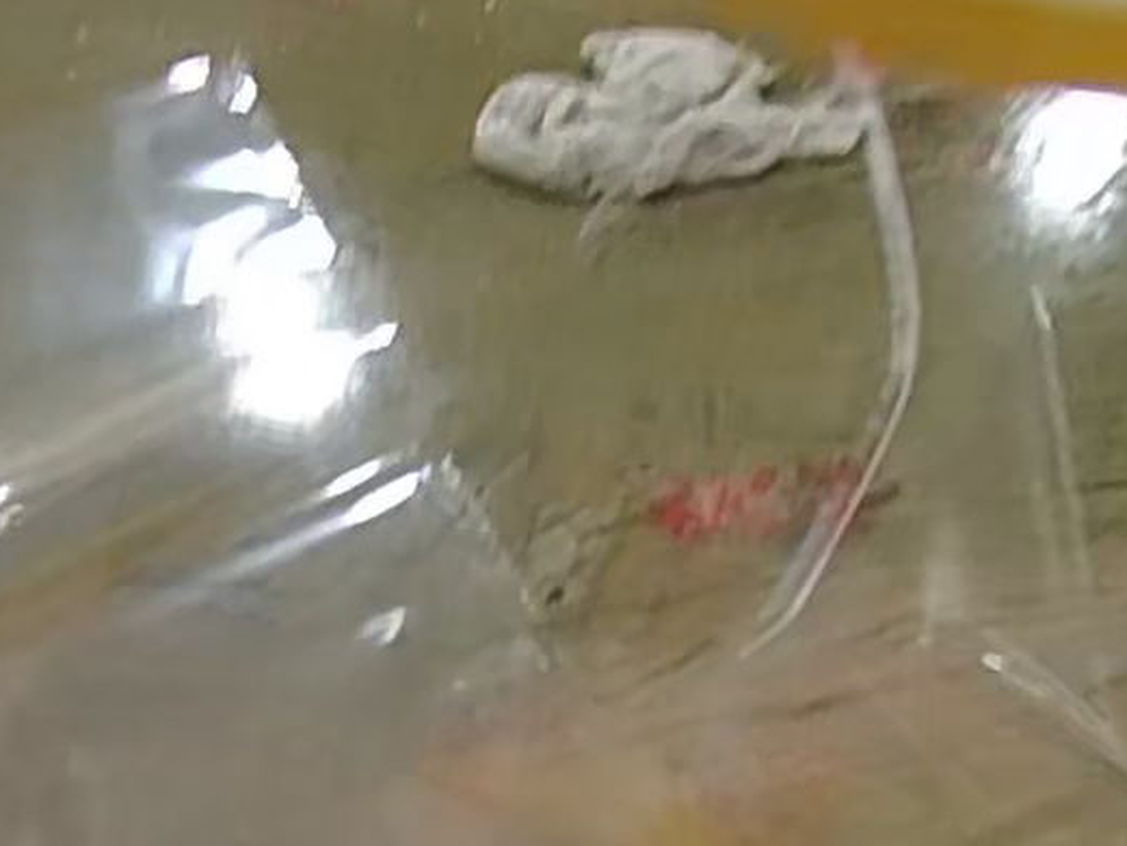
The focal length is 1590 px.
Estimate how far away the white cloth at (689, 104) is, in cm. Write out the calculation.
Endpoints: (478, 164), (839, 89)
Actual size ≈ 13.1 cm
Apparent size = √((839 − 478)² + (164 − 89)²) = 369 px
Depth = focal length × actual size ÷ apparent size = 1590 × 13.1 ÷ 369 = 56.4 cm
